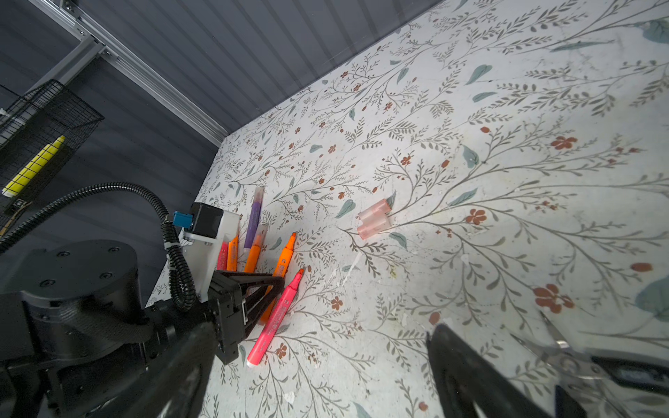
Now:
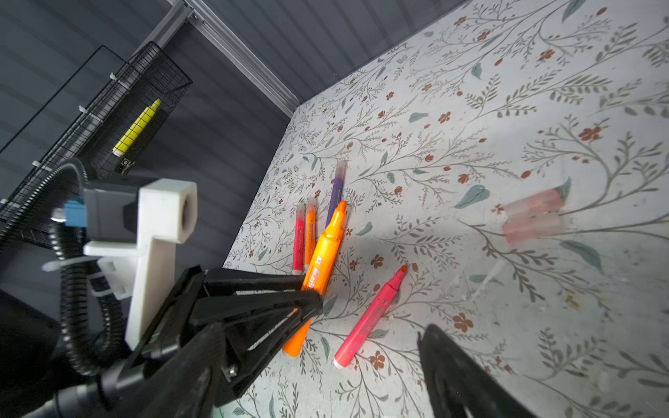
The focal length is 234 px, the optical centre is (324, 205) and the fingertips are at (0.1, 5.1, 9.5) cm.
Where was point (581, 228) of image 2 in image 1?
[399, 223]
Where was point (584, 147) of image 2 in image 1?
[403, 169]
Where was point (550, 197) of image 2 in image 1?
[382, 204]
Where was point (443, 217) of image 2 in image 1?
[328, 226]
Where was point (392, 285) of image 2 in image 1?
[292, 286]
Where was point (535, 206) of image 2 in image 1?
[375, 211]
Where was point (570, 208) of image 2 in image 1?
[394, 211]
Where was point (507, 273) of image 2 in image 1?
[362, 261]
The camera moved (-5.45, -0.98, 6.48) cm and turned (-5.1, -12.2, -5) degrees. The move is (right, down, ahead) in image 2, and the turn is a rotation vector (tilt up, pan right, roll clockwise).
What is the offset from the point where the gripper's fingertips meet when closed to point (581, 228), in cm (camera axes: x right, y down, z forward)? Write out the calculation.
Match in image 1: (399, 223)
Lens distortion: small
Corrected for the turn = (399, 223) rotated by (5.1, 12.2, 5) degrees = (457, 212)
Shift in x = 457 - 581 = -124 px
Pixels from centre = 457 - 324 = 133 px
Depth = (focal length * move right - pixels from centre * move ahead) / shift = (234 * (-5.45) - 133 * 6.48) / (-124) = (-1275.3 - 861.84) / (-124) = -2137.14 / (-124) = 17.2 cm
Right of the camera = (x - centre x) * depth / focal length = (581 - 324) * 17.2 / 234 = 18.9 cm
Down from the camera = (y - centre y) * depth / focal length = (228 - 205) * 17.2 / 234 = 1.7 cm
From the fingertips = (right, down, depth) - fingertips = (18.9, 1.7, 17.2) - (0.1, 5.1, 9.5) = (18.8, -3.4, 7.7) cm
Between the fingers? no
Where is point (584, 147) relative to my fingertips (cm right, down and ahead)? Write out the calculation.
Match in image 1: (403, 169)
Lens distortion: small
Corrected for the turn = (403, 169) rotated by (5.1, 12.2, 5) degrees = (470, 153)
Shift in x = 470 - 584 = -114 px
Pixels from centre = 470 - 324 = 146 px
Depth = (focal length * move right - pixels from centre * move ahead) / shift = (234 * (-5.45) - 146 * 6.48) / (-114) = (-1275.3 - 946.08) / (-114) = -2221.38 / (-114) = 19.5 cm
Right of the camera: about 21.8 cm
Down from the camera: about -4.6 cm
From the fingertips = (right, down, depth) - fingertips = (21.8, -4.6, 19.5) - (0.1, 5.1, 9.5) = (21.7, -9.7, 10.0) cm
Between the fingers? no
